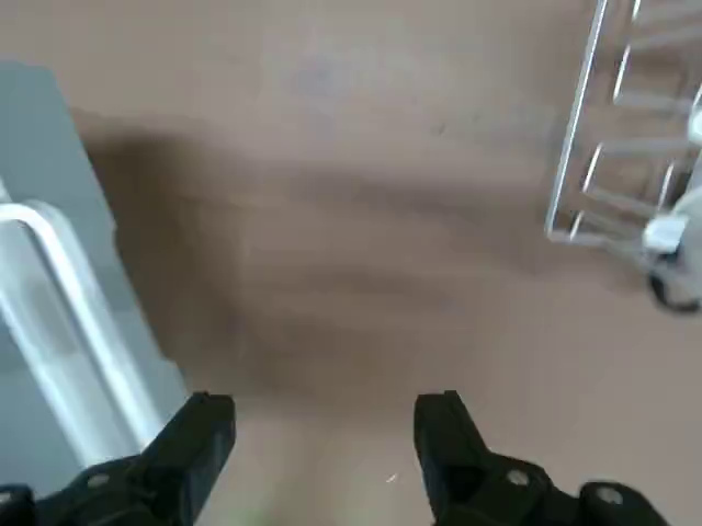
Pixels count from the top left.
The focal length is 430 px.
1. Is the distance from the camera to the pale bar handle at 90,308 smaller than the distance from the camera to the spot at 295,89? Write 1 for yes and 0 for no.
1
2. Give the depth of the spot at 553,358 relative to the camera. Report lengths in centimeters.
Approximately 48.6 cm.
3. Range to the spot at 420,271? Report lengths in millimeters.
Approximately 459 mm.
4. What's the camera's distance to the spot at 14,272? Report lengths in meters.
Approximately 0.199 m.
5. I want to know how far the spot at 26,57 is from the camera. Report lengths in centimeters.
Approximately 40.8 cm.
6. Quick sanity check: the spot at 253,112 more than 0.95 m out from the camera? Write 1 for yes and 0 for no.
0
